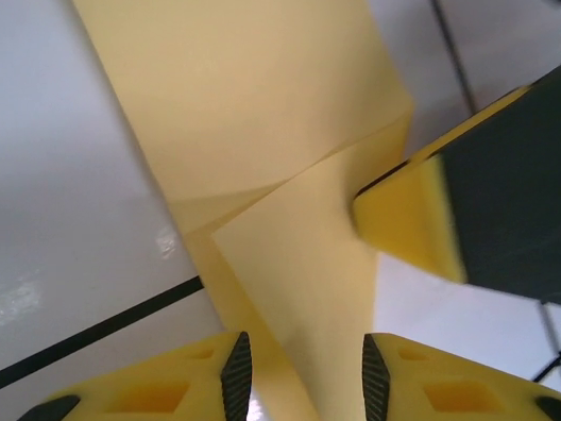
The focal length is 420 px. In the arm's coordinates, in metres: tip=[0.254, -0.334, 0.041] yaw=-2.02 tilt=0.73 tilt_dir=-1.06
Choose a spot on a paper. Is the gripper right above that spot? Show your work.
Paper: pixel (249, 80)
Going straight down, the gripper lands at: (253, 325)
Offset right in the image ≈ -0.004 m
Offset up in the image ≈ 0.075 m
Image right, in the arm's axes = (cos(yaw), sin(yaw)) = (cos(-2.02), sin(-2.02)) = (-0.434, -0.901)
Image up, in the arm's axes = (-sin(yaw), cos(yaw)) = (0.901, -0.434)
Move = offset right × image right + offset up × image up = -0.004 × (-0.434, -0.901) + 0.075 × (0.901, -0.434) = (0.069, -0.029) m
Goal = tip + move = (0.254, -0.334) + (0.069, -0.029) = (0.323, -0.363) m
Distance to move = √(0.069² + (-0.029)²) = 0.075 m
Lined up (within 0.02 m)? 0.075 ≥ 0.02, so no
